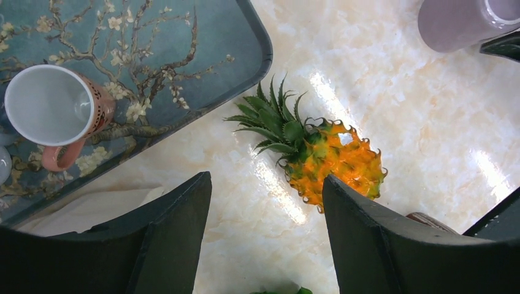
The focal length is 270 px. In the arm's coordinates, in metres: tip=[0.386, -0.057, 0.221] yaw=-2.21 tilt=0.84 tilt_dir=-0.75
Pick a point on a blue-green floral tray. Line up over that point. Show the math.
Blue-green floral tray: pixel (176, 54)
Spot straight below the gripper: (244, 155)
Gap right in the picture ≈ -0.084 m
Gap up in the picture ≈ 0.125 m
Picture right, in the arm's axes = (cos(yaw), sin(yaw)) = (cos(-2.21), sin(-2.21)) = (-0.597, -0.803)
Picture up, in the arm's axes = (-sin(yaw), cos(yaw)) = (0.803, -0.597)
Move = gap right · picture right + gap up · picture up = -0.084 · (-0.597, -0.803) + 0.125 · (0.803, -0.597) = (0.151, -0.007) m
Target = tip + move = (0.386, -0.057) + (0.151, -0.007) = (0.537, -0.064) m
Distance to move = √(0.151² + (-0.007)²) = 0.151 m
Lined up to begin with (within 0.02 m)? 0.151 ≥ 0.02, so no
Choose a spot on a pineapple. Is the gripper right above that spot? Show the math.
Pineapple: pixel (314, 157)
Spot straight below the gripper: (244, 155)
Gap right in the picture ≈ 0.069 m
Gap up in the picture ≈ 0.004 m
Picture right, in the arm's axes = (cos(yaw), sin(yaw)) = (cos(-2.21), sin(-2.21)) = (-0.597, -0.803)
Picture up, in the arm's axes = (-sin(yaw), cos(yaw)) = (0.803, -0.597)
Move = gap right · picture right + gap up · picture up = 0.069 · (-0.597, -0.803) + 0.004 · (0.803, -0.597) = (-0.038, -0.058) m
Target = tip + move = (0.386, -0.057) + (-0.038, -0.058) = (0.348, -0.115) m
Distance to move = √((-0.038)² + (-0.058)²) = 0.069 m
Lined up (within 0.02 m)? 0.069 ≥ 0.02, so no
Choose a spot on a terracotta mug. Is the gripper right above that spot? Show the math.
Terracotta mug: pixel (60, 106)
Spot straight below the gripper: (244, 155)
Gap right in the picture ≈ -0.195 m
Gap up in the picture ≈ 0.056 m
Picture right, in the arm's axes = (cos(yaw), sin(yaw)) = (cos(-2.21), sin(-2.21)) = (-0.597, -0.803)
Picture up, in the arm's axes = (-sin(yaw), cos(yaw)) = (0.803, -0.597)
Move = gap right · picture right + gap up · picture up = -0.195 · (-0.597, -0.803) + 0.056 · (0.803, -0.597) = (0.161, 0.123) m
Target = tip + move = (0.386, -0.057) + (0.161, 0.123) = (0.547, 0.066) m
Distance to move = √(0.161² + 0.123²) = 0.203 m
Lined up (within 0.02 m)? 0.203 ≥ 0.02, so no
